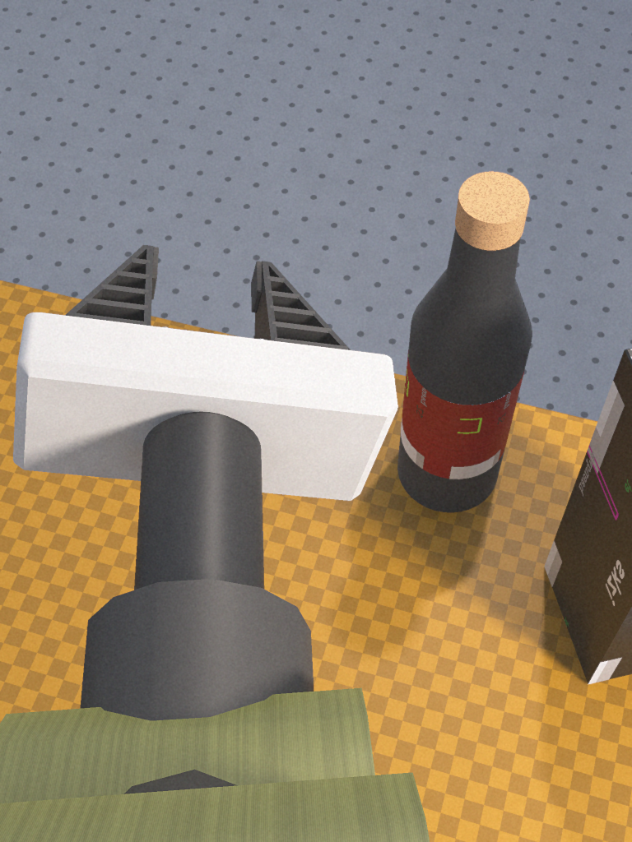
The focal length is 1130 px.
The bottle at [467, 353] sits 21.1 inches from the camera.
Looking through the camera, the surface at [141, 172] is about 81.5 inches away.
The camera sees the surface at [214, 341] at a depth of 15.2 inches.
